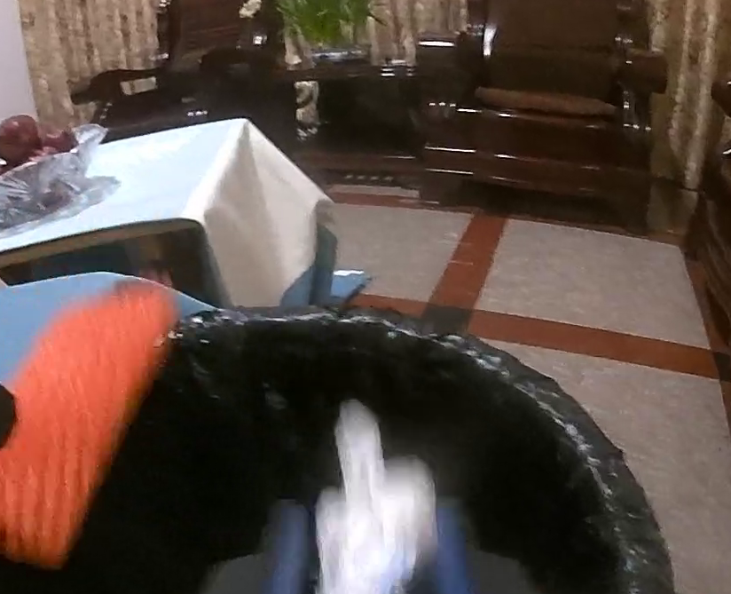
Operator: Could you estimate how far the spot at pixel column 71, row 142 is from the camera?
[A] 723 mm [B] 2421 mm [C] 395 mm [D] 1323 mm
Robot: A
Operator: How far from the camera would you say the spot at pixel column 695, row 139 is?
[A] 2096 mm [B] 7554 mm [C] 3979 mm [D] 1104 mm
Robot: A
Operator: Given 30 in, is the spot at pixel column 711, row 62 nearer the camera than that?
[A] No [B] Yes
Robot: A
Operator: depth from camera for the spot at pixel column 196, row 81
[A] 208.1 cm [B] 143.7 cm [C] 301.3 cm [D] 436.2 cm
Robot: A
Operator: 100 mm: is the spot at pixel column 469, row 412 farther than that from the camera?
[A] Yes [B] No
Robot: A
